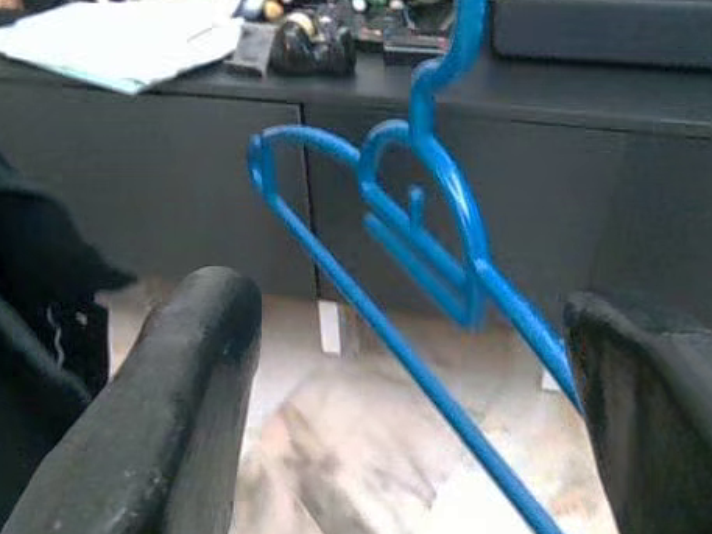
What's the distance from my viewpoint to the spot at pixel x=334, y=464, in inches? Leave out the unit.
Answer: 39.2
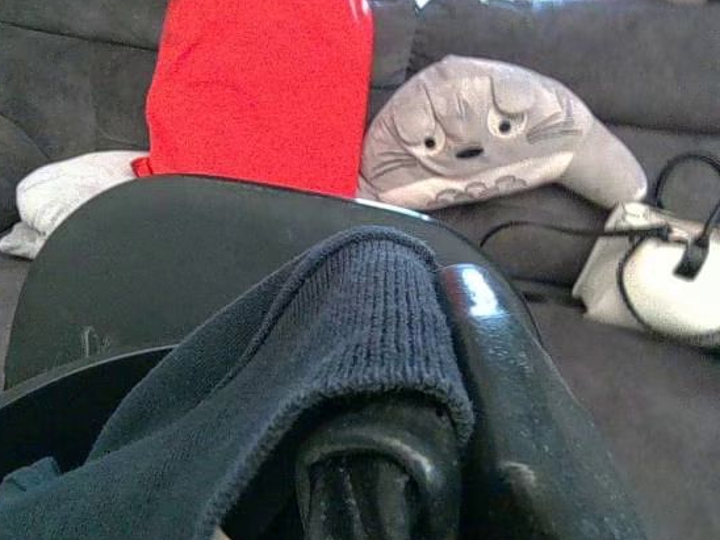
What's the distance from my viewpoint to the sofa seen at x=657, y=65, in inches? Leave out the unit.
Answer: 36.0
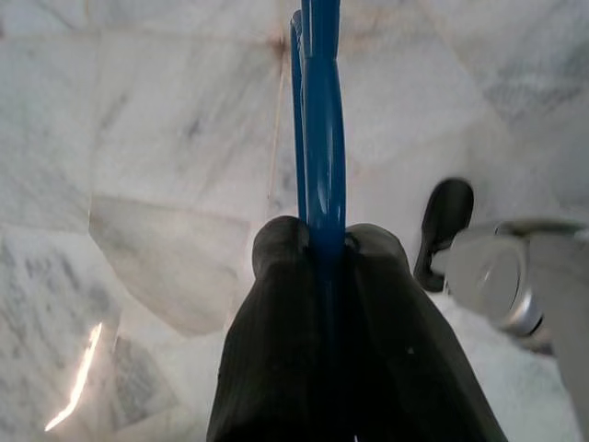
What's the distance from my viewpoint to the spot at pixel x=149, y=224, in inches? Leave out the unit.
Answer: 28.9
